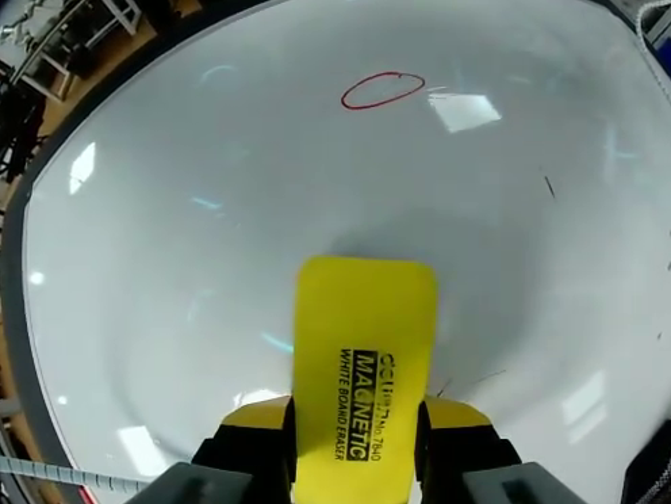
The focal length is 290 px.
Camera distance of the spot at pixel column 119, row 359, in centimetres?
13.3 centimetres
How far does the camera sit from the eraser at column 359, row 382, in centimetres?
9.0 centimetres
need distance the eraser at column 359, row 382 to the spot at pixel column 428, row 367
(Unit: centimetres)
2.6 centimetres
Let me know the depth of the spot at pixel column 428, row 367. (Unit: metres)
0.092 metres
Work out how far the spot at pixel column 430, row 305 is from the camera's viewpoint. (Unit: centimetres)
9.4 centimetres
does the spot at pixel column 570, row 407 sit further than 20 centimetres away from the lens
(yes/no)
No
